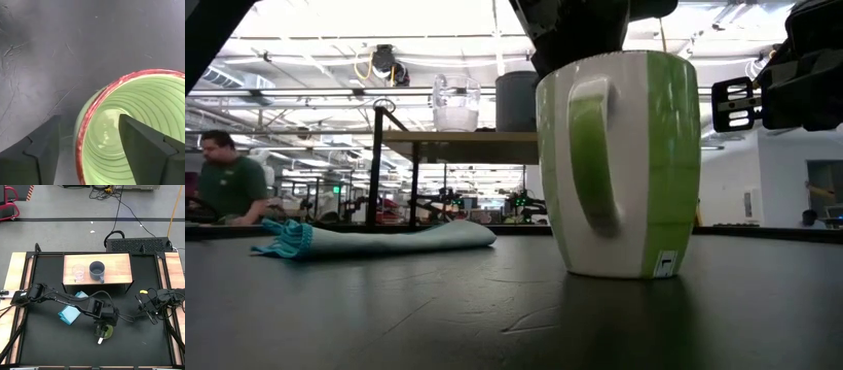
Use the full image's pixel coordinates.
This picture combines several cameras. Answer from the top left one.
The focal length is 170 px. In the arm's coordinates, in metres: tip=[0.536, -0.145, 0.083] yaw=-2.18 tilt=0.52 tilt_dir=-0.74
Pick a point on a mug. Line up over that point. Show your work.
Mug: pixel (156, 123)
Where the gripper would land: (80, 123)
Offset right in the image ≈ 0.052 m
Offset up in the image ≈ -0.001 m
Image right, in the arm's axes = (cos(yaw), sin(yaw)) = (cos(-2.18), sin(-2.18)) = (-0.572, -0.820)
Image up, in the arm's axes = (-sin(yaw), cos(yaw)) = (0.820, -0.572)
Move = offset right · image right + offset up · image up = 0.052 · (-0.572, -0.820) + (-0.001) · (0.820, -0.572) = (-0.031, -0.042) m
Goal = tip + move = (0.536, -0.145) + (-0.031, -0.042) = (0.505, -0.187) m
Distance to move = √((-0.031)² + (-0.042)²) = 0.052 m
Lined up before the move (within 0.02 m)? 0.052 ≥ 0.02, so no
